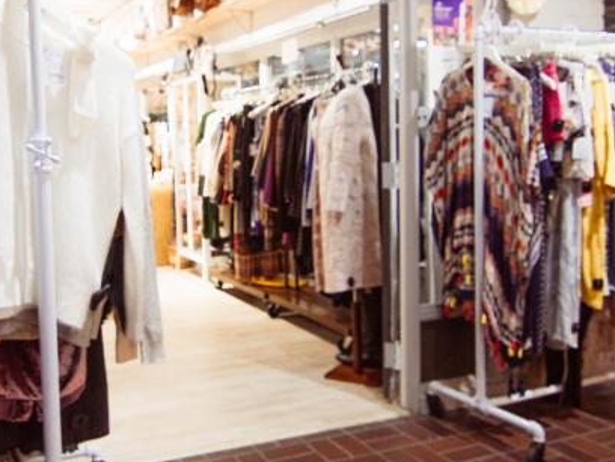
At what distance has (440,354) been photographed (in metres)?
3.96

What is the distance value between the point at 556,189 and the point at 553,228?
181 mm

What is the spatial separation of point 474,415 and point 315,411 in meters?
0.79

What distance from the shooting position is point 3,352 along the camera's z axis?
191 cm

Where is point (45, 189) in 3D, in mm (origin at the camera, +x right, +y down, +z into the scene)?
(-633, -99, 1676)

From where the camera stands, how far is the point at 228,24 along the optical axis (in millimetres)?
7462

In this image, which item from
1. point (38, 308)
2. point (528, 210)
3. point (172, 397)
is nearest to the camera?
point (38, 308)

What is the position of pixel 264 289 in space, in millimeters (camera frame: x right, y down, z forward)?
(-385, 473, 6092)

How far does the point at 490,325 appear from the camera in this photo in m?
3.50

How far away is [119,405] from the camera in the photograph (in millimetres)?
3957

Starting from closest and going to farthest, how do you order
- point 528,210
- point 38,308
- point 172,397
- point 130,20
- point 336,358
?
1. point 38,308
2. point 528,210
3. point 172,397
4. point 336,358
5. point 130,20

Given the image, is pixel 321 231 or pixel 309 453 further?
pixel 321 231

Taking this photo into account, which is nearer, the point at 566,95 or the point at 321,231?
the point at 566,95

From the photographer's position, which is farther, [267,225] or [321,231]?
[267,225]

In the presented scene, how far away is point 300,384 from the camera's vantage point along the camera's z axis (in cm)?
439

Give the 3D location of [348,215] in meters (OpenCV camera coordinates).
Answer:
(0.22, -0.10, 4.30)

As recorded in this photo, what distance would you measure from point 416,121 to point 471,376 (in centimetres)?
140

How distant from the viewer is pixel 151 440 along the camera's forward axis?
3.50 metres

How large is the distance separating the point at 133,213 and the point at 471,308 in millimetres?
2244

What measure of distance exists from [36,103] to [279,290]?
14.5ft

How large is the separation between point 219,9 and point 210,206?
1.88 metres

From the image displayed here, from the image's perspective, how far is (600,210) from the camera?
3552 millimetres

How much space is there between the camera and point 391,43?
3764 millimetres
